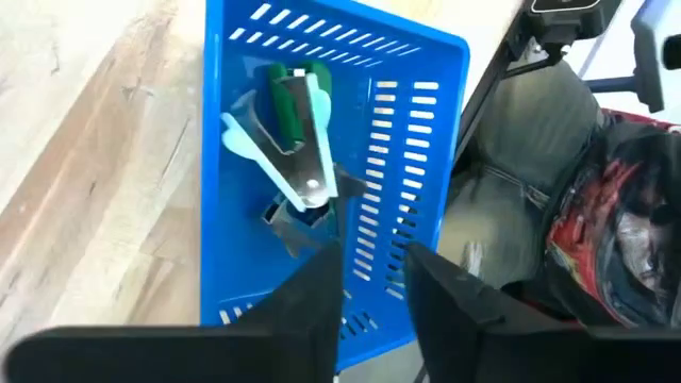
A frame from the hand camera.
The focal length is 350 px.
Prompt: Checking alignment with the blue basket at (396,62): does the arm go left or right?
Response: right

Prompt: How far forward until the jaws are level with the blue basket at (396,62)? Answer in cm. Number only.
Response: 8.3

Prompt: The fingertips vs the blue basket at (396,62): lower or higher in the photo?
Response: lower

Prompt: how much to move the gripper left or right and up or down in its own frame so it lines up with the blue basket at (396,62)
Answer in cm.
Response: right by 1.5, up by 5.9

